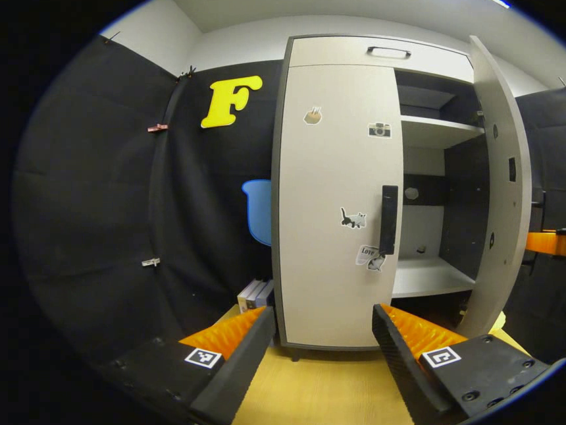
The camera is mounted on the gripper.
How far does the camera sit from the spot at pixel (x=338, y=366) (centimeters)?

48.9 cm.

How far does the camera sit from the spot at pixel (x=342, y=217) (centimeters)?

41.1 cm.

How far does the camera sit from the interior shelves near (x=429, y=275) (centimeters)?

47.7 cm.

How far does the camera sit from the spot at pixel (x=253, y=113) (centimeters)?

85.1 cm.

